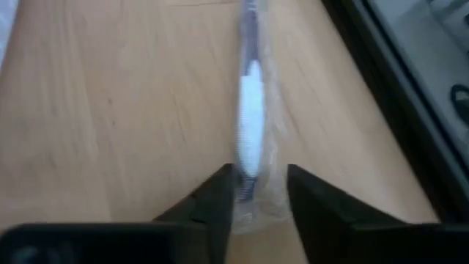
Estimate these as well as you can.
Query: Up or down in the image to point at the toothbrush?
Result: up
